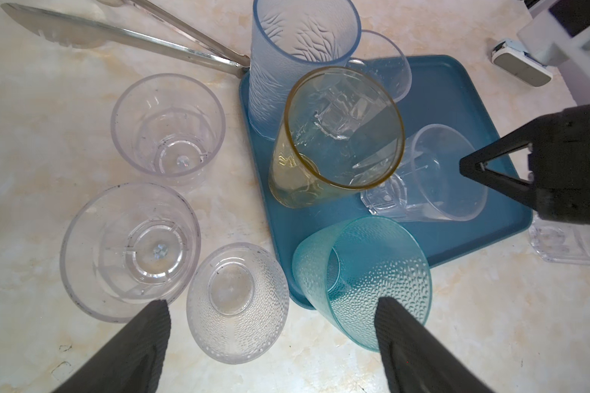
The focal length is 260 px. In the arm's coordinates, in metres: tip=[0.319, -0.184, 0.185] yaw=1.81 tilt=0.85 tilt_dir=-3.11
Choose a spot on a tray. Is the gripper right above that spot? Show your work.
Tray: at (442, 99)
Going straight down, the gripper lands at: (239, 295)
Gap right in the picture: about 0.314 m
Gap up in the picture: about 0.252 m
Picture right, in the arm's axes = (cos(yaw), sin(yaw)) = (cos(1.81), sin(1.81)) = (-0.237, 0.972)
Picture up, in the arm's axes = (-sin(yaw), cos(yaw)) = (-0.972, -0.237)
Move = gap right * picture right + gap up * picture up = 0.314 * (-0.237, 0.972) + 0.252 * (-0.972, -0.237) = (-0.319, 0.245) m
New position = tip + move = (0.319, -0.184) + (-0.319, 0.245) = (0.000, 0.061) m
Length of the move = sqrt((-0.319)^2 + 0.245^2) = 0.402 m
Lined up (within 0.02 m)? 0.402 >= 0.02, so no
